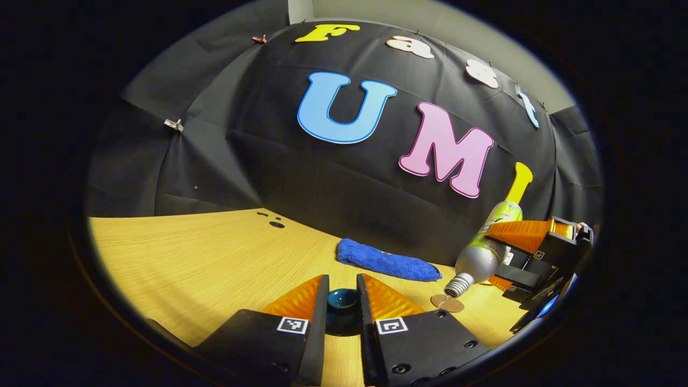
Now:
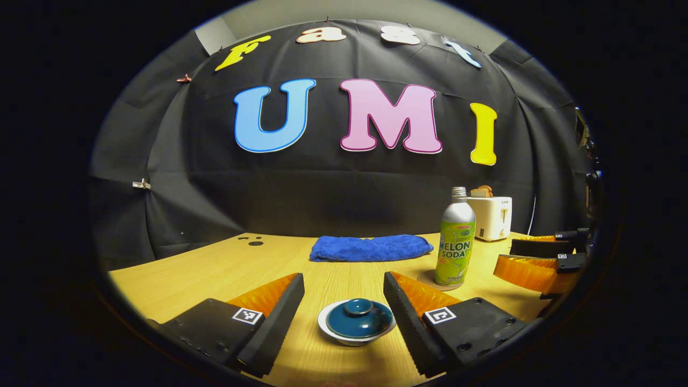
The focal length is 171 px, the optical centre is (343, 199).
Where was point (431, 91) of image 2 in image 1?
[490, 139]
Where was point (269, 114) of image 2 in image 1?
[341, 104]
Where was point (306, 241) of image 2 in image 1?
[327, 237]
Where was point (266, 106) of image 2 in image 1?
[341, 96]
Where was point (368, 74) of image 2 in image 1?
[444, 104]
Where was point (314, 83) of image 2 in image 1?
[394, 92]
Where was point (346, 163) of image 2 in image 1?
[395, 179]
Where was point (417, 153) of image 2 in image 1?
[458, 193]
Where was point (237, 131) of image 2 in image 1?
[301, 109]
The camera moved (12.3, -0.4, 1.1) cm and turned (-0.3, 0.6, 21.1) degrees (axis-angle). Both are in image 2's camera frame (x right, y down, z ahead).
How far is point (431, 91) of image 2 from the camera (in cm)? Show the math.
Same point in image 1: (490, 139)
Lens distortion: too large to triangulate
Estimated depth: about 48.2 cm
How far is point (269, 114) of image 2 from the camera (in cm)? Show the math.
Same point in image 1: (341, 104)
Lens distortion: too large to triangulate
Estimated depth: about 52.6 cm
